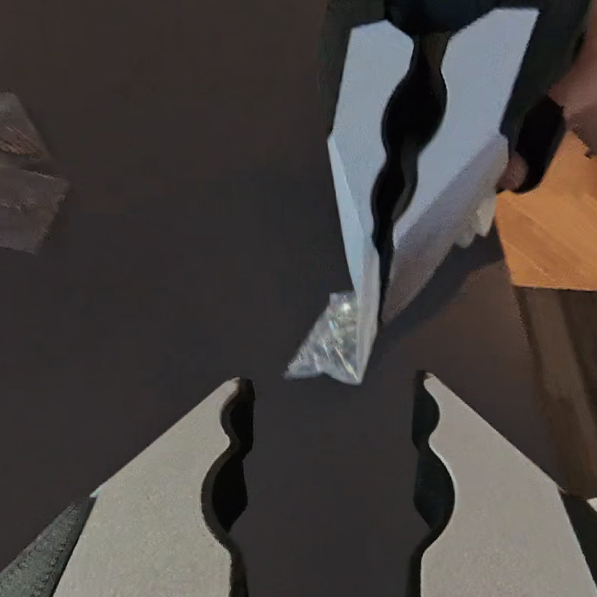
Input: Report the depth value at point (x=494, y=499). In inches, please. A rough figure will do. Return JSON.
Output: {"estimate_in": 3}
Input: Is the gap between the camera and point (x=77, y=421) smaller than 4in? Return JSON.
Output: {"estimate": false}
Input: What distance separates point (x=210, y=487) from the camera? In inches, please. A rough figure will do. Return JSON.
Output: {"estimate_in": 4}
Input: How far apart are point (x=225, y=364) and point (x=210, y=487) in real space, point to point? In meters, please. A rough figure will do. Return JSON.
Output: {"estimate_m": 0.12}
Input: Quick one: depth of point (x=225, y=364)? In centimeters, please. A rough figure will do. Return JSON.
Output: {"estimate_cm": 21}
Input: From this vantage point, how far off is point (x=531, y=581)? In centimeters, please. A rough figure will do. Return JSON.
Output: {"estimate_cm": 7}
